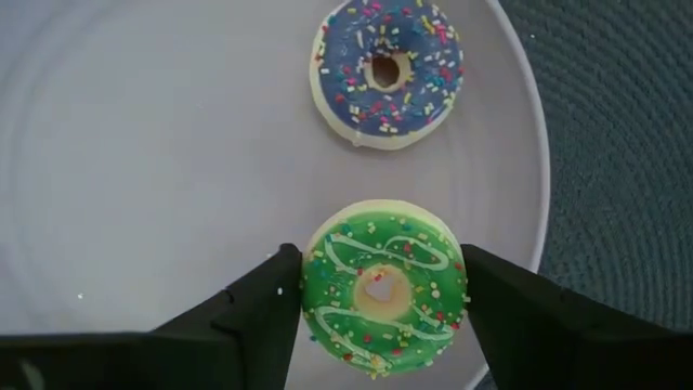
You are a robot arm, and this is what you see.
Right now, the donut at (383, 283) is 2.4 cm from the gripper tips.
